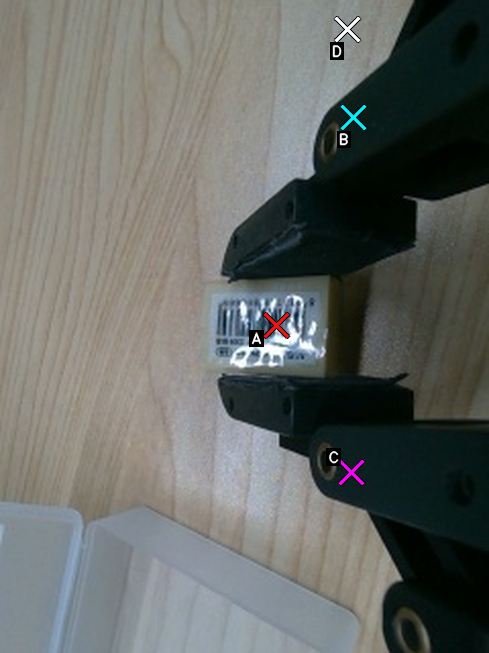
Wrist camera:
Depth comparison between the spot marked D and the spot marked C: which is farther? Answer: The spot marked D.
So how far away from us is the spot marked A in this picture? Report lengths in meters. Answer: 0.089m.
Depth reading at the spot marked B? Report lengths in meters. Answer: 0.066m.
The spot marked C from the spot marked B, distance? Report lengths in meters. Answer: 0.051m.
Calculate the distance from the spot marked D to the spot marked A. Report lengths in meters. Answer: 0.080m.
